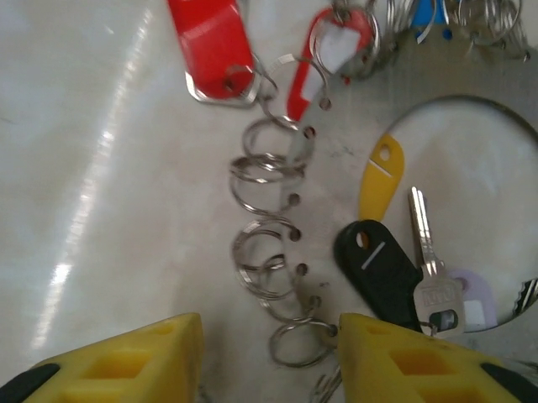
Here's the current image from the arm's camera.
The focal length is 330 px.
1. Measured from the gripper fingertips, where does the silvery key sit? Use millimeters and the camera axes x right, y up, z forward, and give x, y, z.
(58, 21, 28)
